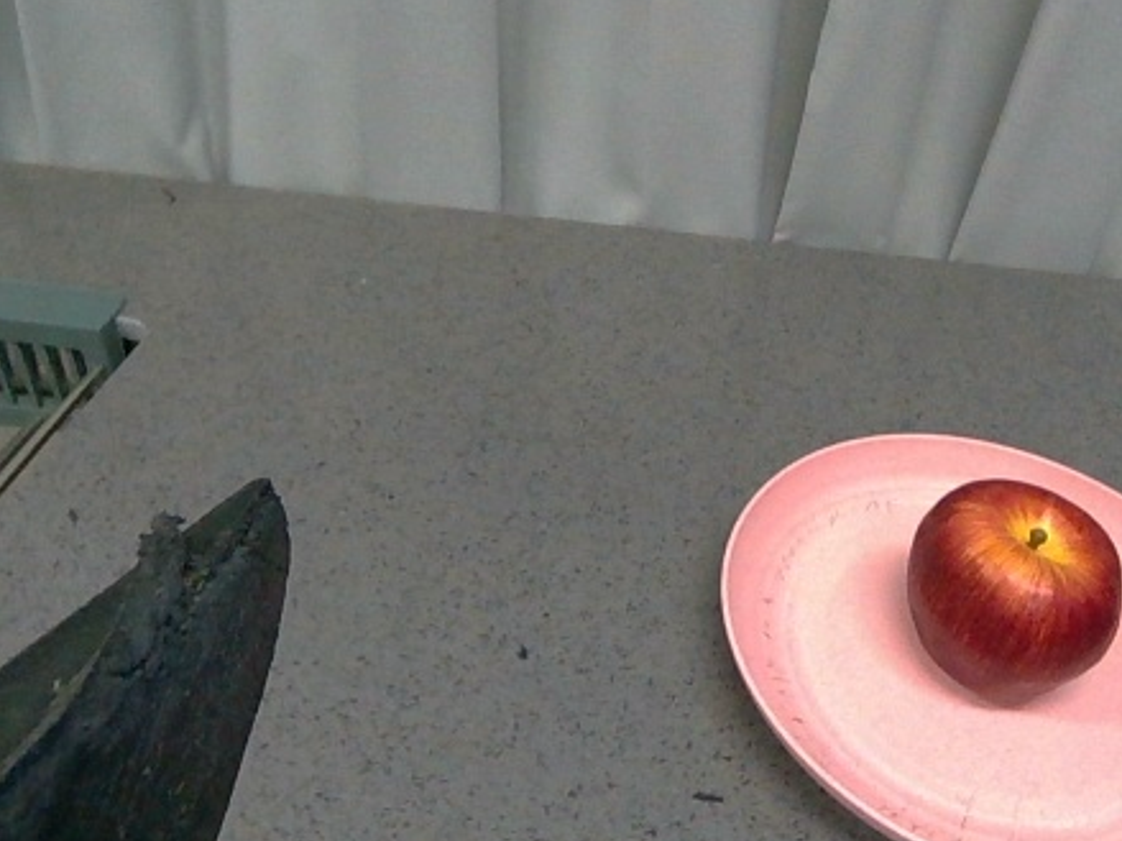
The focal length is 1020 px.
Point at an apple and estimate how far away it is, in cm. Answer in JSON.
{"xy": [1010, 571], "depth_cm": 38.1}
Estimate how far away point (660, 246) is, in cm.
72.8
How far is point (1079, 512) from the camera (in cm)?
40.6
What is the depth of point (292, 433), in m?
0.54
